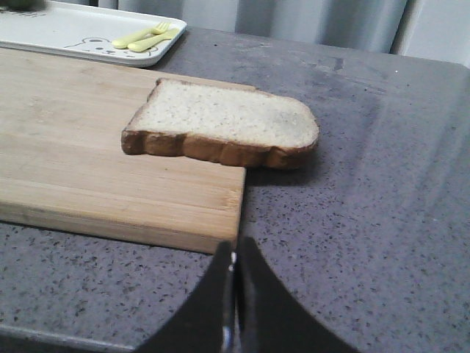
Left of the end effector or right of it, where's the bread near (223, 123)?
left
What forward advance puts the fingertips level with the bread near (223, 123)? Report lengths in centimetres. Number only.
16.3
